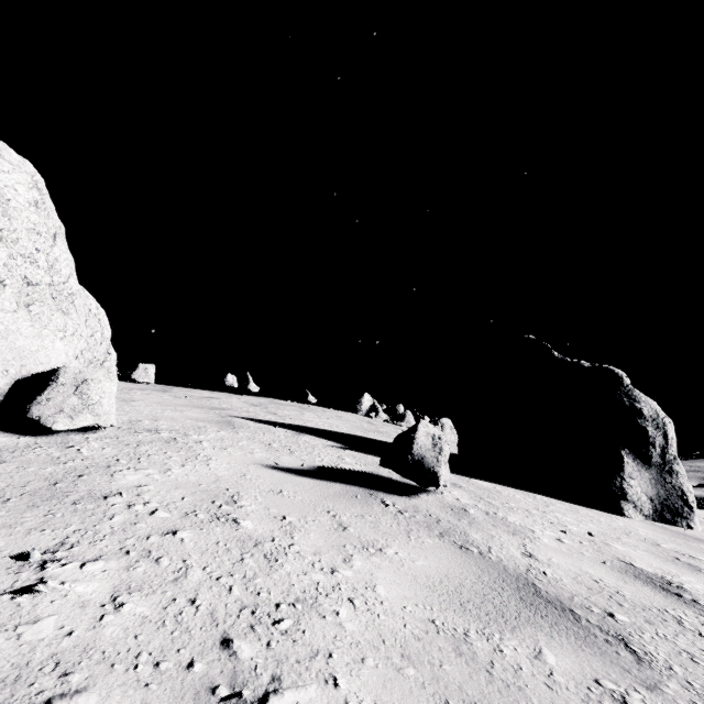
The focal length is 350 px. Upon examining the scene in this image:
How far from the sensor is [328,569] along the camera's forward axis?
163cm

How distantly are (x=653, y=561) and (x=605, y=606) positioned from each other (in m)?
1.45

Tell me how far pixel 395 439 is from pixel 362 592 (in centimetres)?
186

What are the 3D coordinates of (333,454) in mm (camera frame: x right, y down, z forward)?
(-226, 1278, 4375)

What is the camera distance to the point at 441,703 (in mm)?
982

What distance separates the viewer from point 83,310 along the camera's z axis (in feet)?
14.8

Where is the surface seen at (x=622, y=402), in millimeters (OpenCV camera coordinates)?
(4040, 749, 5266)

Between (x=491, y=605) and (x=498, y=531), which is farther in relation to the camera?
(x=498, y=531)

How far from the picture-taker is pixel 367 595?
147cm

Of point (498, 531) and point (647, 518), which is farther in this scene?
point (647, 518)

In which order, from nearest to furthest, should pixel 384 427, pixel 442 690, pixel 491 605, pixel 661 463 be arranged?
pixel 442 690
pixel 491 605
pixel 661 463
pixel 384 427

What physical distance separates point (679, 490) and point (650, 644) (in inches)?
195

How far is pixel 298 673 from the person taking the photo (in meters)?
1.00

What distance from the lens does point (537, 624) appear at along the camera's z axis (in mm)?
1484

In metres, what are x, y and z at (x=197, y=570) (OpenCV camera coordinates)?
(-0.62, 0.88, 1.41)

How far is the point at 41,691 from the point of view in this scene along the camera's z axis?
813 millimetres

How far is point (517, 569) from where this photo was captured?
6.71 ft

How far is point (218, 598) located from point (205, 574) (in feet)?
0.53

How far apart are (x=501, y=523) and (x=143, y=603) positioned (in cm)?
269

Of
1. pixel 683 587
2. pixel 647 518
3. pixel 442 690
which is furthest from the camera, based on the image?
pixel 647 518

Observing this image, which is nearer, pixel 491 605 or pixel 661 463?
pixel 491 605

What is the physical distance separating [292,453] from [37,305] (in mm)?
2764

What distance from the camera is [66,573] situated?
1.23m
